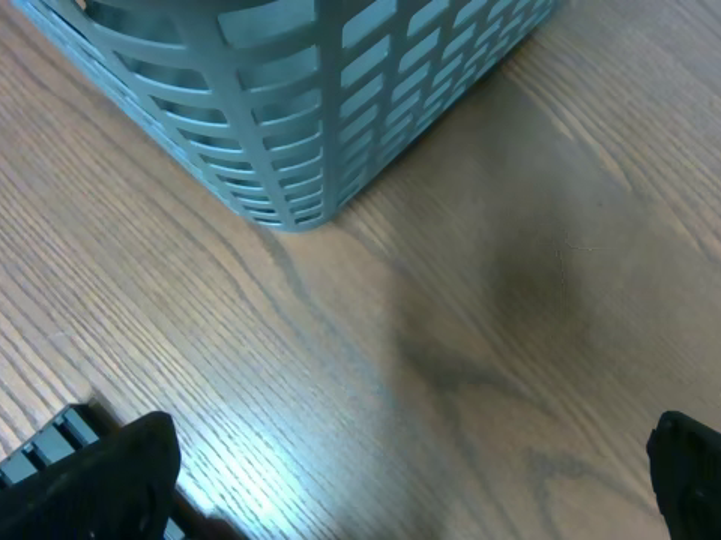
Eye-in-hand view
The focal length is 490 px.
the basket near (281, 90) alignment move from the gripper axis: 4.1 centimeters left / 5.5 centimeters up
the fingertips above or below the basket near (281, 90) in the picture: below
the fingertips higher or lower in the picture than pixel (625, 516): higher
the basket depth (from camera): 15.7 centimeters
